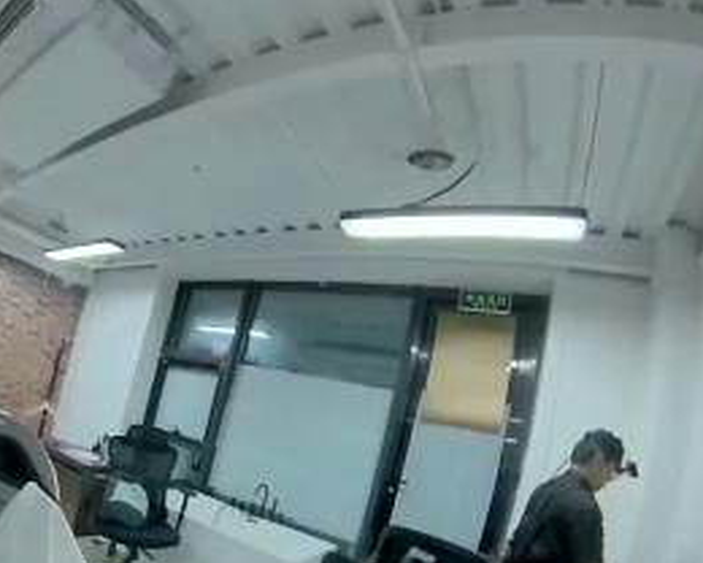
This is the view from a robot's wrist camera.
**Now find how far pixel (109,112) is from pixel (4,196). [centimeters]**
179.9 cm

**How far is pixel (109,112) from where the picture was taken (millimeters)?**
1766 mm

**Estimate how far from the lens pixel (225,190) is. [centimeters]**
301.0 cm

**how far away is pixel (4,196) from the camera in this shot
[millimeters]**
2630 mm

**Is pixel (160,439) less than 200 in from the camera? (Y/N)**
Y

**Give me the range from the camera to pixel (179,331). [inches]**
158.7 in

